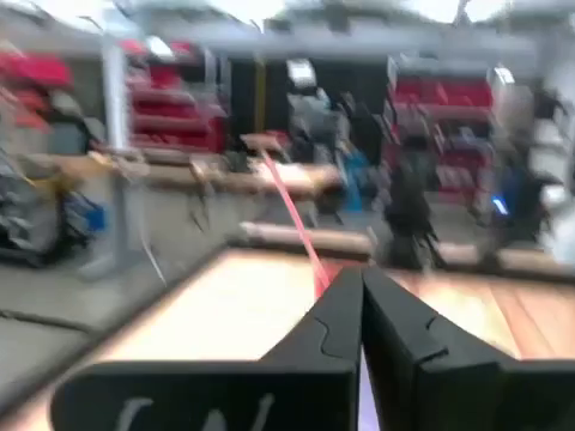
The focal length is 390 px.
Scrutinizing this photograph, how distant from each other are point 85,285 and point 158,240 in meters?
0.843

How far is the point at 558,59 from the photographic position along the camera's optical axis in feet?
11.408

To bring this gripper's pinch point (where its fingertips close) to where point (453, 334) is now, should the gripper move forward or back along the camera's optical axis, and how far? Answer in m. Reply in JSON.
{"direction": "back", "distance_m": 0.044}

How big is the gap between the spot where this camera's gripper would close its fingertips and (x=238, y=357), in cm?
41.0

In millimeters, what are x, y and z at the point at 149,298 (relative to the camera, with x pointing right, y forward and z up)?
(-202, 592, -123)

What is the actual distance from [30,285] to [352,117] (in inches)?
119.38

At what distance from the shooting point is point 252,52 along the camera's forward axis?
182.68 inches

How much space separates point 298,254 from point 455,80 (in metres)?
3.605

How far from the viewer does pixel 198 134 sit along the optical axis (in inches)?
192.32

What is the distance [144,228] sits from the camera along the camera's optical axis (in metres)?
3.617

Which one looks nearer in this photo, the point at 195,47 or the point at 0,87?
the point at 0,87

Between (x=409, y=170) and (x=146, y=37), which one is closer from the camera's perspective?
(x=409, y=170)

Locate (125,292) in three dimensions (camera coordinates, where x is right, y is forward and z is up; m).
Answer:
(-0.986, 2.478, -0.475)

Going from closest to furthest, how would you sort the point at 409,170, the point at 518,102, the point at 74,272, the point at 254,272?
1. the point at 409,170
2. the point at 254,272
3. the point at 74,272
4. the point at 518,102

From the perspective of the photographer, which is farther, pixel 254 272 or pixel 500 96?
pixel 500 96

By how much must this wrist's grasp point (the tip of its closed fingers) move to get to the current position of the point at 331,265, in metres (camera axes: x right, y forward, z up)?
(0.068, 0.667, -0.080)

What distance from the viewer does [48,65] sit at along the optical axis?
8.617 ft

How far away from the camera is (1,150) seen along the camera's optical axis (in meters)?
2.533

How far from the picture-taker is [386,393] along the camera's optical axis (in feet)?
0.252

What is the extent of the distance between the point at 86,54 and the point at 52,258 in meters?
3.146

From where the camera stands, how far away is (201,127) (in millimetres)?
4852

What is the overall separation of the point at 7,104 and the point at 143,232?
4.192ft

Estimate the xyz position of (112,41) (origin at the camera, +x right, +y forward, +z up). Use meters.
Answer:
(-2.099, 4.903, 2.102)

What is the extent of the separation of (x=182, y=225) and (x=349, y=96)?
2247mm

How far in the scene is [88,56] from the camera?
4.944 m

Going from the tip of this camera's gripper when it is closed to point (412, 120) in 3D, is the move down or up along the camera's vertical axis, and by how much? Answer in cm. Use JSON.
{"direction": "up", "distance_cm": 17.4}

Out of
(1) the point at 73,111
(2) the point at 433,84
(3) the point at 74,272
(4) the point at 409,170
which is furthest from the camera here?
(2) the point at 433,84
